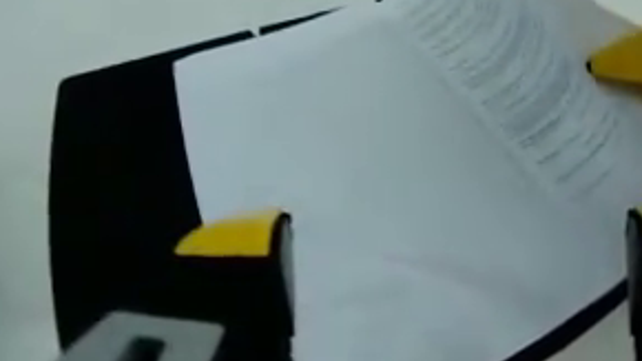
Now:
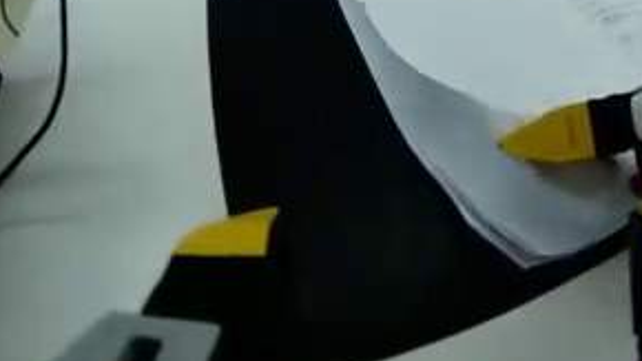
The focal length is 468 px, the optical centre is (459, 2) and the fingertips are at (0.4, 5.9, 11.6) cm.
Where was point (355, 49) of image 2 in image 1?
[181, 147]
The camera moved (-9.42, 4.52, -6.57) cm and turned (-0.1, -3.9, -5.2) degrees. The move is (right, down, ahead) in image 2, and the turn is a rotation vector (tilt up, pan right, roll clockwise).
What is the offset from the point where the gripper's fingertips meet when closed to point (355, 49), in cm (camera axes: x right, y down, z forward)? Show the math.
Same point in image 1: (181, 147)
Lens distortion: too large to triangulate
Depth ≈ 33.2 cm
Right of the camera ≈ -7.6 cm
Down from the camera ≈ 3.4 cm
Offset = (right, down, depth) - fingertips = (-7.6, 3.4, 33.2) - (0.4, 5.9, 11.6) = (-8.0, -2.5, 21.6) cm
Between the fingers? no
